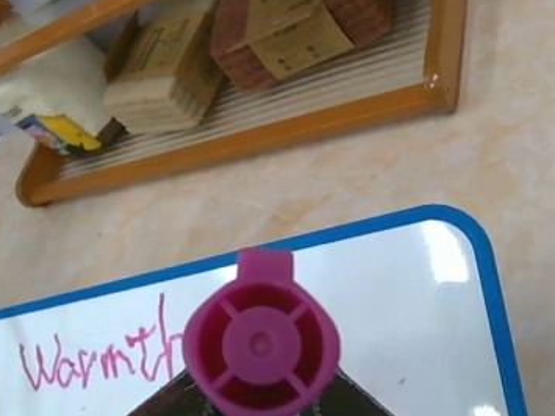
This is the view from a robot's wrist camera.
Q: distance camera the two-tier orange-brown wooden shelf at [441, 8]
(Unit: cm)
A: 44.4 cm
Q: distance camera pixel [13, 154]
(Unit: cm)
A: 84.5 cm
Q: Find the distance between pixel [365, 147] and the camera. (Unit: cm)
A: 46.9 cm
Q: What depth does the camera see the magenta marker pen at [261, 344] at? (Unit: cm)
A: 7.2 cm
